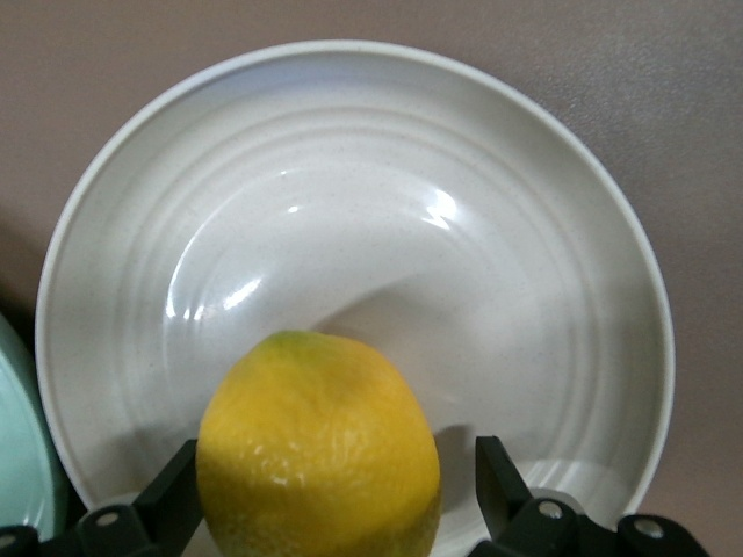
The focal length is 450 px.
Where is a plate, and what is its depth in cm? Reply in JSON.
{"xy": [348, 174], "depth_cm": 14.6}
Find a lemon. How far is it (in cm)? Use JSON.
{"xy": [318, 448], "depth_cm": 10.2}
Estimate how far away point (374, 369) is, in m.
0.119
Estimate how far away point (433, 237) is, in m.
0.147
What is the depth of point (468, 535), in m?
0.155
